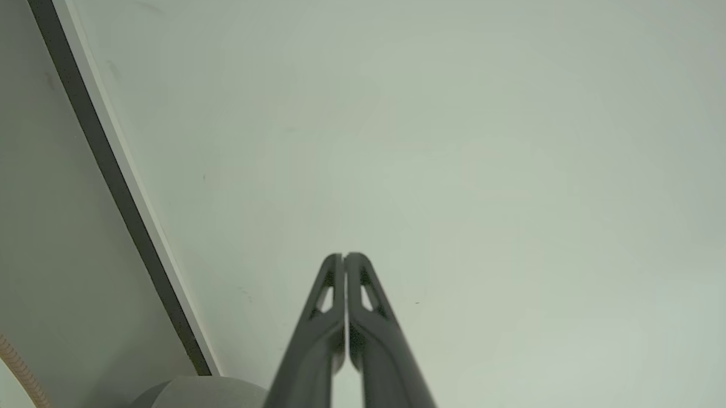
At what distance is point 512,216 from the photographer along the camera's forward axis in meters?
0.715

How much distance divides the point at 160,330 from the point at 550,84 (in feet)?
3.076

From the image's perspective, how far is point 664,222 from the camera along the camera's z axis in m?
0.722

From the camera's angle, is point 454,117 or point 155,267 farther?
point 155,267

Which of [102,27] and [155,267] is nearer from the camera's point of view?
[102,27]

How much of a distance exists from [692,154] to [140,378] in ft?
3.793

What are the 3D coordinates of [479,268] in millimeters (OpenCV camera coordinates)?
(246, 138, 770)

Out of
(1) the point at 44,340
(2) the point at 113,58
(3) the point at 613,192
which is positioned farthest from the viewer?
(3) the point at 613,192

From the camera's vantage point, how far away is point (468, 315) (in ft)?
2.723

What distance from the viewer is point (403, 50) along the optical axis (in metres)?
0.579

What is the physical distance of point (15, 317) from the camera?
17.91 inches

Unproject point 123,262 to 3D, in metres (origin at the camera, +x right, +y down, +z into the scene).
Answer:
(-0.496, 0.119, 0.697)

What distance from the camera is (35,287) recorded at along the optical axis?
0.492 metres

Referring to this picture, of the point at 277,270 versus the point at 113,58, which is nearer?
the point at 113,58

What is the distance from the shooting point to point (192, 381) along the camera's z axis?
645mm

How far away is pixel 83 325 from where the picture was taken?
57.5cm

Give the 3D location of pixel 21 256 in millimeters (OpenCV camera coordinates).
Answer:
(-506, 75, 478)

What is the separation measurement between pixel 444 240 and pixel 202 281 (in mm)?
543

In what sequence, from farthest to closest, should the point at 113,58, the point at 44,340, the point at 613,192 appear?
1. the point at 613,192
2. the point at 113,58
3. the point at 44,340

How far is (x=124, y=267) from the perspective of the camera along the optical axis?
27.56 inches

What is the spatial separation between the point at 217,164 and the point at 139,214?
8.08 inches

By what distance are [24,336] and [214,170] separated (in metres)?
0.392

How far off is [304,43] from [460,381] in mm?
879
